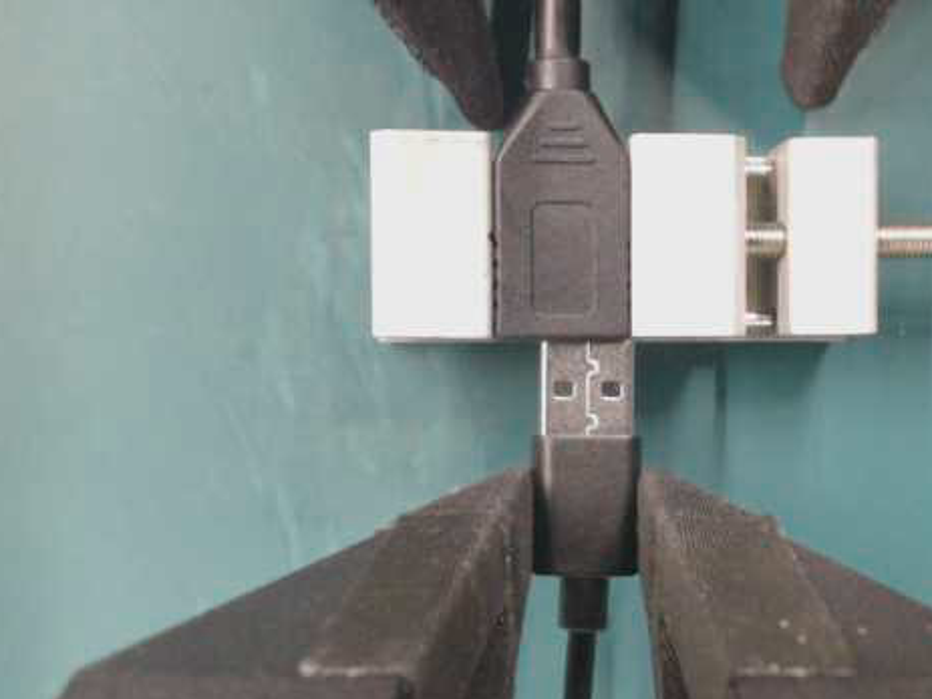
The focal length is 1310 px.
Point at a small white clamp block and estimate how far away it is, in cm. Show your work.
Position in the image: (431, 176)
Edges: (431, 131), (431, 339)
Span in the image = 339 - 131 = 208 px
Actual span ~ 2.3 cm
Distance = focal length * actual span / span in the image = 1310 * 2.3 / 208 = 14.5 cm
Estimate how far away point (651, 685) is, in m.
0.181
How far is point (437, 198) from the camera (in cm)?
14.6
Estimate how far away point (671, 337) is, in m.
0.155
